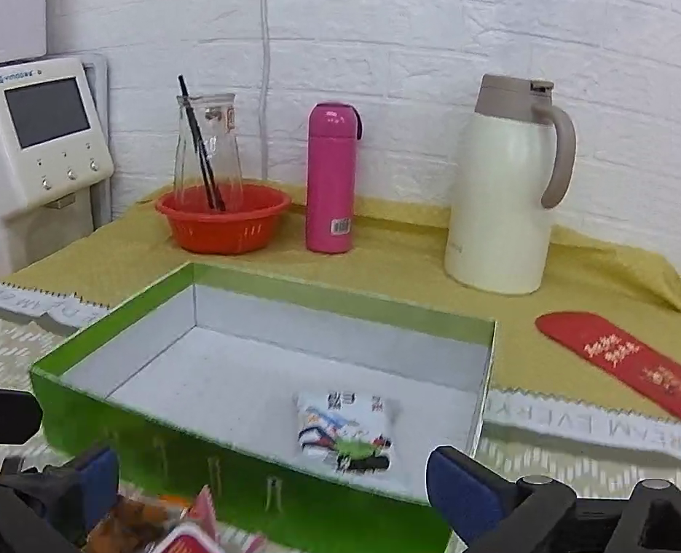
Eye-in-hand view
Compute the depth of the spot at pixel <333, 406> in camera coordinates. Measure in centimeters. Roughly is fine. Just the number.
=> 37
Which is at a greater distance from the camera, the spot at pixel <521, 158> or the spot at pixel <347, 448>?
=> spot at pixel <521, 158>
Verify: the spot at pixel <659, 44> has smaller depth from the camera than the spot at pixel <264, 404>.
=> Nope.
Where along the depth axis is the spot at pixel <376, 204>, counting from the camera? Measure in centimeters. Roughly is fine. Just the number.
=> 78
